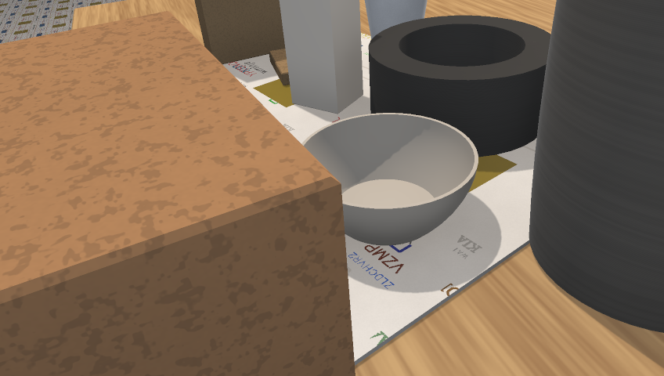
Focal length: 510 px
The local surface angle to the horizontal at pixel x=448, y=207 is 75 degrees.
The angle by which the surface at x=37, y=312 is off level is 90 degrees.
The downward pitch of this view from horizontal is 35 degrees.
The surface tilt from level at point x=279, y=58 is 0 degrees.
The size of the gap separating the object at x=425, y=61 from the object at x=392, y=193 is 0.7 in.
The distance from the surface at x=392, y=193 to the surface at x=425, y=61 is 5.2 in.
